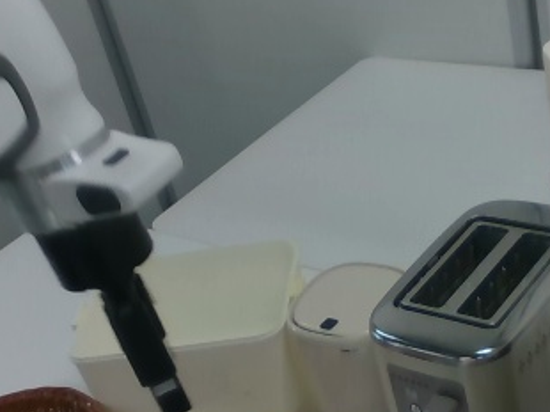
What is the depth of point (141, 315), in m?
0.75
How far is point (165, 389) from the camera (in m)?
0.79
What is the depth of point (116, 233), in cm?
76.3
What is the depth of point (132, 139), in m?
0.75
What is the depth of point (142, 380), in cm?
76.2
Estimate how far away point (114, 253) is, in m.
0.76
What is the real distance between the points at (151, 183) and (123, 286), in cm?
9.1
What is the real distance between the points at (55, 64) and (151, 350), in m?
0.21
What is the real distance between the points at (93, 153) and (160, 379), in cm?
16.5
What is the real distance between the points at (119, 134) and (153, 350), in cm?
15.5
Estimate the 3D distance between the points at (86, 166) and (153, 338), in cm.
12.9
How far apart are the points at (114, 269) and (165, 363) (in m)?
0.08
